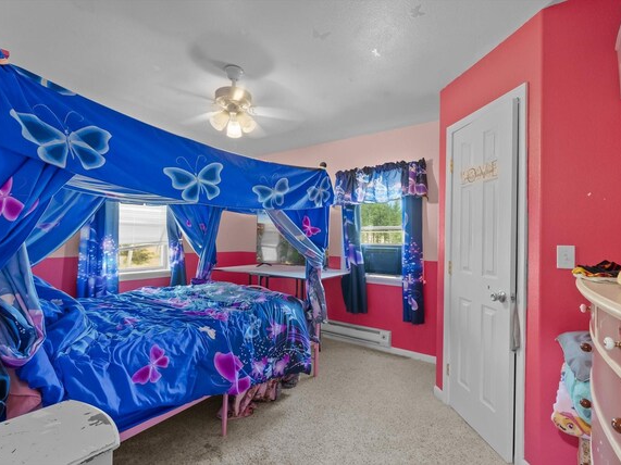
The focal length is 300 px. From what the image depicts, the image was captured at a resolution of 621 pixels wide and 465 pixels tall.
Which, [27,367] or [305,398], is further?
[305,398]

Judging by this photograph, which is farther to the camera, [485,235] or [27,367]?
[485,235]

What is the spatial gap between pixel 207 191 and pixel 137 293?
167 centimetres

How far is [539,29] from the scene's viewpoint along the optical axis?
169 cm

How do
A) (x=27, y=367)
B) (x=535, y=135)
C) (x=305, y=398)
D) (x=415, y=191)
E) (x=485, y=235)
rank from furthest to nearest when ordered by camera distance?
(x=415, y=191)
(x=305, y=398)
(x=485, y=235)
(x=535, y=135)
(x=27, y=367)

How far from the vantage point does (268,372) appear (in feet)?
7.64

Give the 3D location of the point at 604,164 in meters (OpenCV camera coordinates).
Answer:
(1.53, -0.35, 1.56)

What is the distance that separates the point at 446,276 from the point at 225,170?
186 cm

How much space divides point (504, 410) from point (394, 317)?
5.63 ft

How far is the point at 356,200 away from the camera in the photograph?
3.68 meters

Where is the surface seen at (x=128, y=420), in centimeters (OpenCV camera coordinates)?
(-100, 104, 169)

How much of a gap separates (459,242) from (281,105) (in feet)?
6.84

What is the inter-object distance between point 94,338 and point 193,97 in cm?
215

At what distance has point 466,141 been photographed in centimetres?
222

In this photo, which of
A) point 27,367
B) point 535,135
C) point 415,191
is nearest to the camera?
point 27,367

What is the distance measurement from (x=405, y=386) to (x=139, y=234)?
11.5ft

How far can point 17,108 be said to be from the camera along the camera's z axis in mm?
1203

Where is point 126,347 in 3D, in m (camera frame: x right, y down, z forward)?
(-1.02, 0.64, 1.72)

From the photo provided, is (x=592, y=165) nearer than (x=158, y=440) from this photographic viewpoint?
Yes

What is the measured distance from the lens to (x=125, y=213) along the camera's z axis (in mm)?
3741

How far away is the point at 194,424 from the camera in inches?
84.9

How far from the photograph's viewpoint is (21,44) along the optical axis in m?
2.07

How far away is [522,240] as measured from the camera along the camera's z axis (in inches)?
69.2
